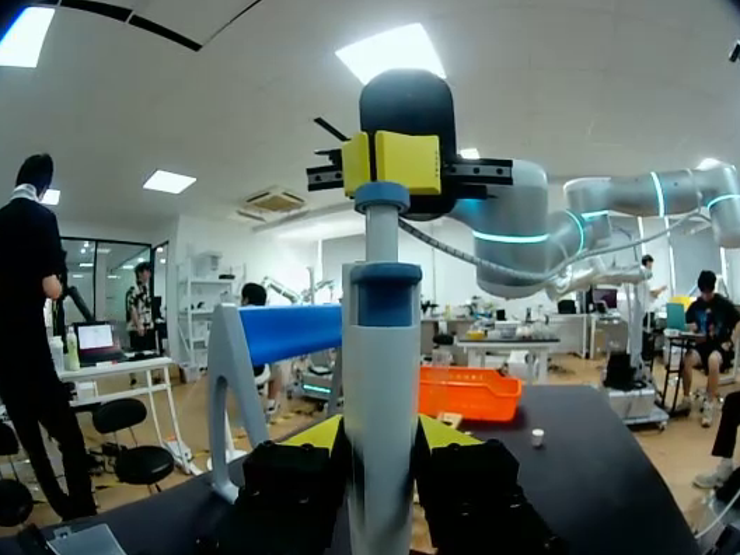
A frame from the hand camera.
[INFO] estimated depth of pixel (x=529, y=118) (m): 2.18
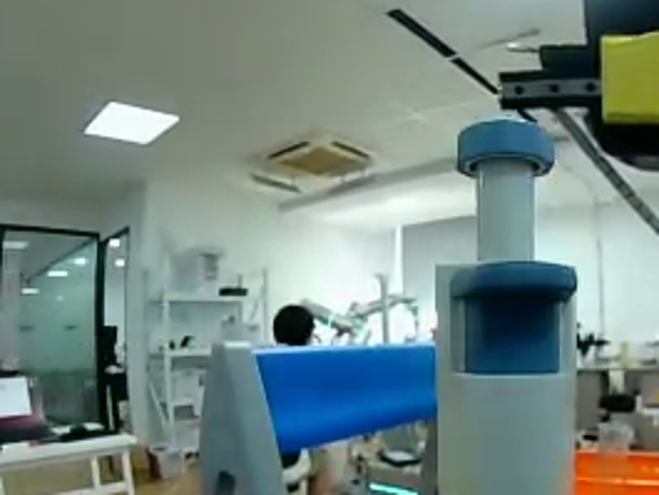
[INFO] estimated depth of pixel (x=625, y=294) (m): 4.79
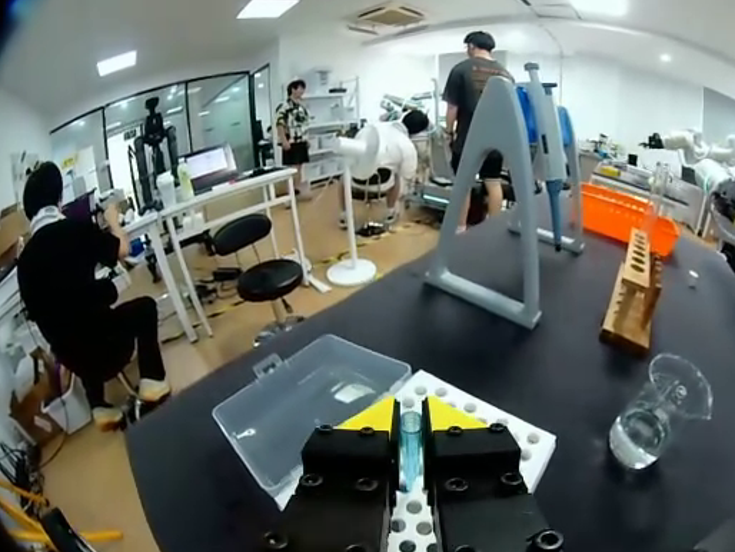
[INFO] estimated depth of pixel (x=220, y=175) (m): 1.61
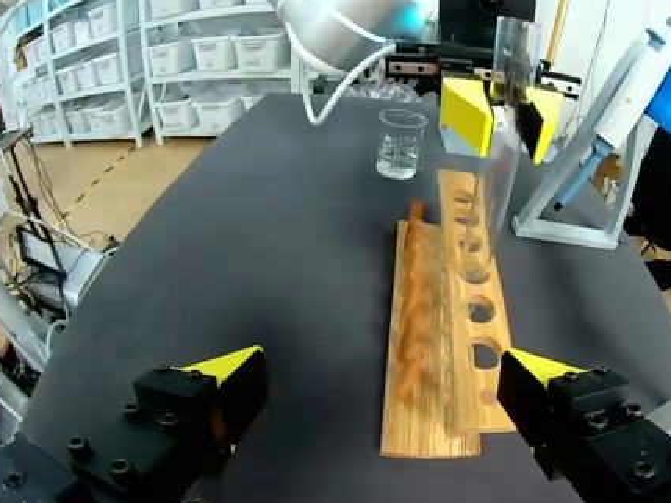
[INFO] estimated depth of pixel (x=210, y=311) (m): 0.28
